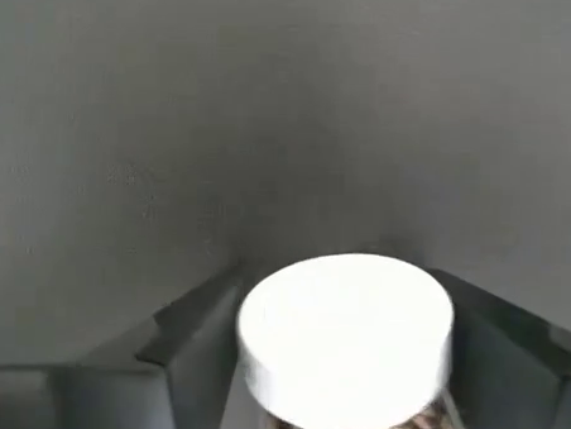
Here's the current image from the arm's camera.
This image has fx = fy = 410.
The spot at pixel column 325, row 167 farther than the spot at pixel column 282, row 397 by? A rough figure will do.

Around 28 millimeters.

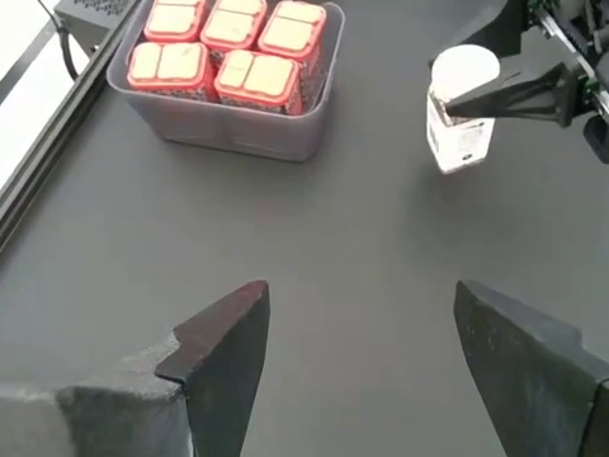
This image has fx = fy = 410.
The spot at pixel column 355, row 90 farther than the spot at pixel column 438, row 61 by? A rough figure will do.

Around 154 millimeters.

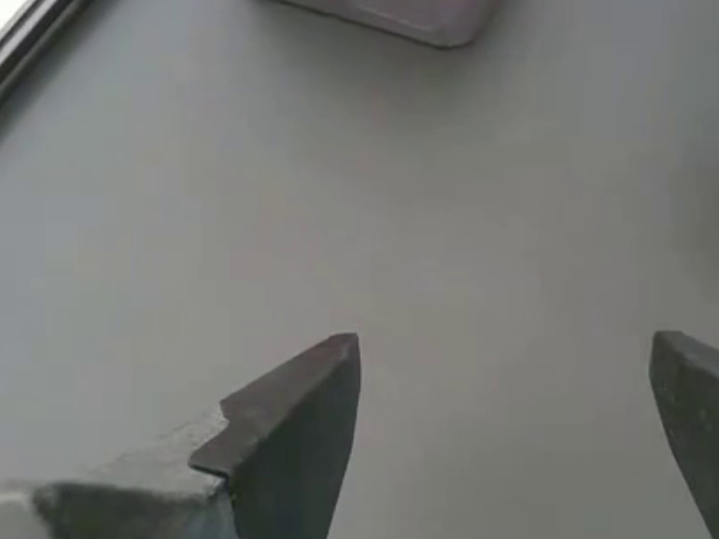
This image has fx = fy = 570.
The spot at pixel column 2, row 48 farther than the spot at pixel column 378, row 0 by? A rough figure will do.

Around 65 millimeters.

